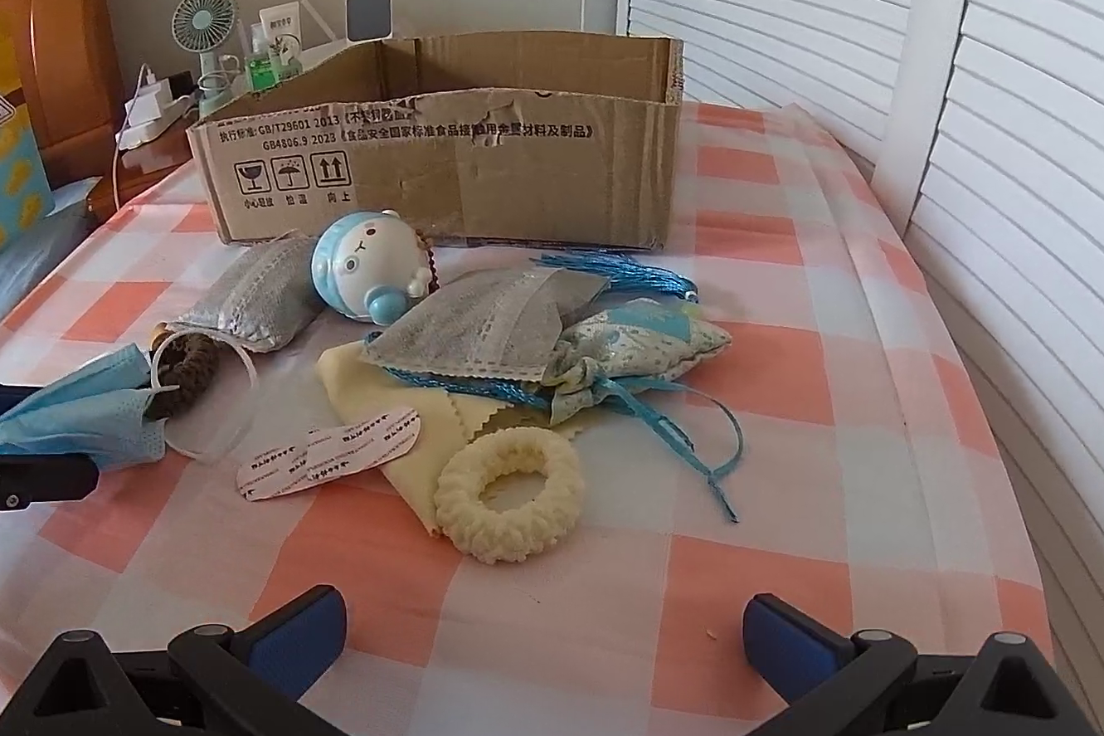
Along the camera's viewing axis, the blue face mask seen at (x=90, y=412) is 167 mm out.
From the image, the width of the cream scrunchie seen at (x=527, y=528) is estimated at 45 mm.
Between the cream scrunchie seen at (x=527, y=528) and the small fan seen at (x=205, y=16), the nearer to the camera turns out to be the cream scrunchie.
